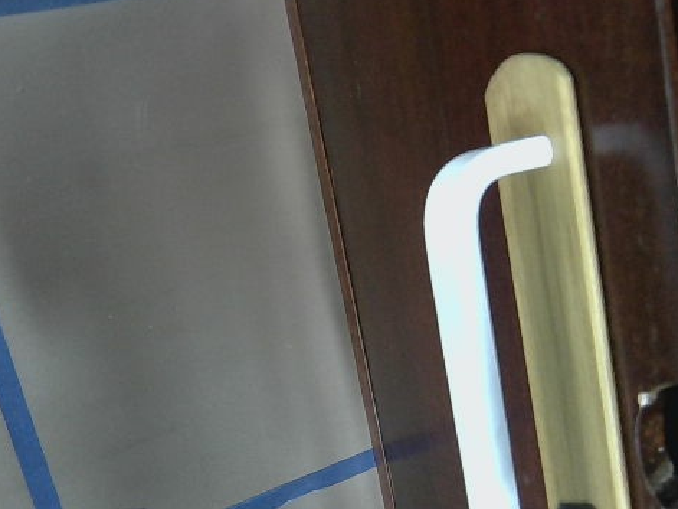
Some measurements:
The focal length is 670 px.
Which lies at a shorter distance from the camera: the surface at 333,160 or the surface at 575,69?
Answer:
The surface at 575,69, it seems.
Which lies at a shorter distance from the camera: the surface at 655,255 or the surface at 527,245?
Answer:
The surface at 655,255, it seems.
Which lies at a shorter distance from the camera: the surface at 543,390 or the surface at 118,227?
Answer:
The surface at 543,390, it seems.
